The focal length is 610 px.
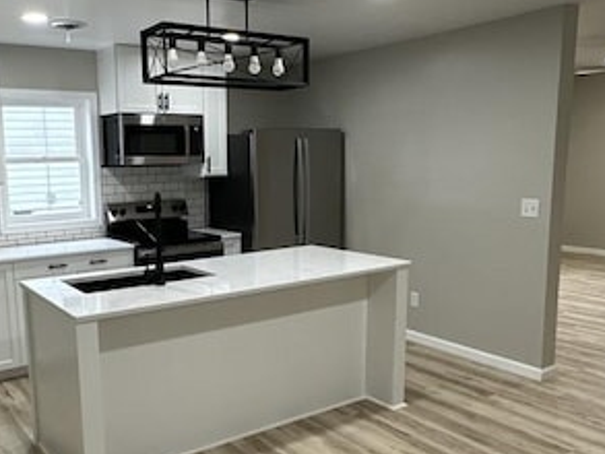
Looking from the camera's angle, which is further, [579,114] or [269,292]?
[579,114]

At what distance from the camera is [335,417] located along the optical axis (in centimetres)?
360

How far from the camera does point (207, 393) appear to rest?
3.12 m

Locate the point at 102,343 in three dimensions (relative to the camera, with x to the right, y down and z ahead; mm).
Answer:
(-944, 549, 2740)

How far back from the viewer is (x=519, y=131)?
14.1ft

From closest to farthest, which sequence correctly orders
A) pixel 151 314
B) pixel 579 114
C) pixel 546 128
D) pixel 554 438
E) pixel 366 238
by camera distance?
1. pixel 151 314
2. pixel 554 438
3. pixel 546 128
4. pixel 366 238
5. pixel 579 114

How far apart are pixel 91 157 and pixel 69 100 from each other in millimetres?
486

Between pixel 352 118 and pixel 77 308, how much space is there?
3.53m

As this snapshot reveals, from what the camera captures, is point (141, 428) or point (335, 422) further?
point (335, 422)

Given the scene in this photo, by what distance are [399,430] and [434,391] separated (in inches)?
26.5

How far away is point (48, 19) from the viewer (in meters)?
3.71

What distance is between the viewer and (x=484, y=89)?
4.49 m

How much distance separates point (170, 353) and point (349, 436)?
113 centimetres

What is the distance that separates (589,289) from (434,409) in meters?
4.06

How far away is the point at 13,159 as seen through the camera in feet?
14.8

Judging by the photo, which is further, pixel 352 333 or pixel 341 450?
pixel 352 333

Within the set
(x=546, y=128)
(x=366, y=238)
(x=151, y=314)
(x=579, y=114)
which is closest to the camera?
(x=151, y=314)

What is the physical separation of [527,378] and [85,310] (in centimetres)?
312

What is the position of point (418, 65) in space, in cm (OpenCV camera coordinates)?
(85, -122, 492)

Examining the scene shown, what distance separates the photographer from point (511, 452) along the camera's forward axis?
10.7ft

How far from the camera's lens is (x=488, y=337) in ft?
15.1

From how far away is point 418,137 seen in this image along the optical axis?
4.99m

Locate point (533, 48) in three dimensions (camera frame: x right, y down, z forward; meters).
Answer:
(1.43, -1.11, 4.17)
